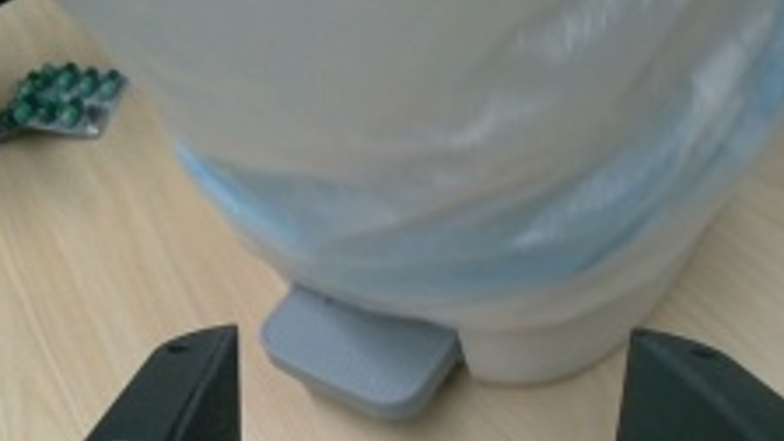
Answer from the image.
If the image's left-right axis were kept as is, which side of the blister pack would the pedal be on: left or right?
Right.
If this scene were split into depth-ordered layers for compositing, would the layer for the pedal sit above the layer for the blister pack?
Yes.
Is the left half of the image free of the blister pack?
No.
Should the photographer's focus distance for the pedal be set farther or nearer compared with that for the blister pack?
Nearer.
